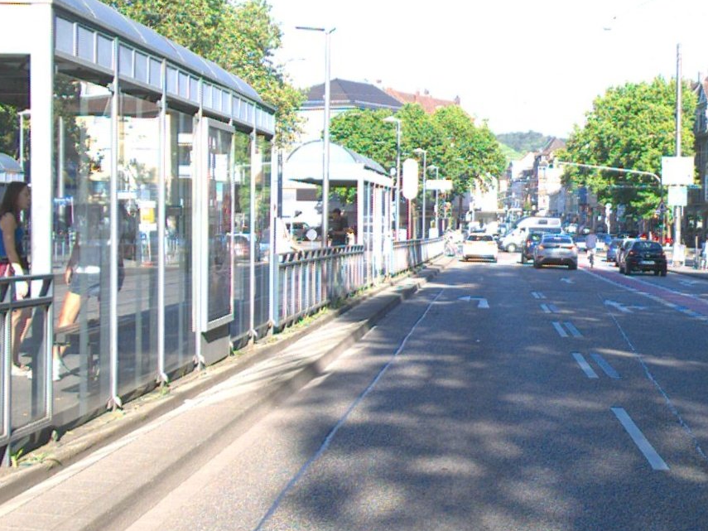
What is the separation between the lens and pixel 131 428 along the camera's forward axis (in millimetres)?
9265

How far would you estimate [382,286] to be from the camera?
3074cm

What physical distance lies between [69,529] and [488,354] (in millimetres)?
10959

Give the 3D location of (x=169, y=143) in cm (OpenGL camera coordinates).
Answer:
(-147, 93, -1104)

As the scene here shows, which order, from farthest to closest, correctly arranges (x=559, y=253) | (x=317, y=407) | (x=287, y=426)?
(x=559, y=253), (x=317, y=407), (x=287, y=426)

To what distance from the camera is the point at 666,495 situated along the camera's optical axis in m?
7.89

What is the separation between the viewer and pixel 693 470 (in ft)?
28.6

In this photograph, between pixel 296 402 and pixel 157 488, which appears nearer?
pixel 157 488

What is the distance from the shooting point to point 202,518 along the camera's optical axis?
7392 millimetres

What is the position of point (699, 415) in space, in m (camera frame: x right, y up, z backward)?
(2.98, -1.24, -11.36)

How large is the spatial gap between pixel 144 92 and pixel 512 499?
4.80 metres

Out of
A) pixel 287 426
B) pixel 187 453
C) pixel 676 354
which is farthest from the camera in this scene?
pixel 676 354

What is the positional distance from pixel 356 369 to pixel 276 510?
7483 millimetres

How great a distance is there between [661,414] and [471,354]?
18.5 feet

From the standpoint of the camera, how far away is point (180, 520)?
7.30 m

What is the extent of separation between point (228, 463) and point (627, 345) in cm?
1052

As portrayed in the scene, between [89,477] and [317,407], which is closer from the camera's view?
[89,477]

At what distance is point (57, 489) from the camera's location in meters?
7.35

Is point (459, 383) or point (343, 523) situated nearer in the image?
point (343, 523)

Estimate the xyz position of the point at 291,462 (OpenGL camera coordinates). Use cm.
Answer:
(-42, -128, -925)

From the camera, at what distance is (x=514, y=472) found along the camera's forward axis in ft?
28.6

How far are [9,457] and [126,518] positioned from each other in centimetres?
92

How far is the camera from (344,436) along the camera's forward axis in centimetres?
1022
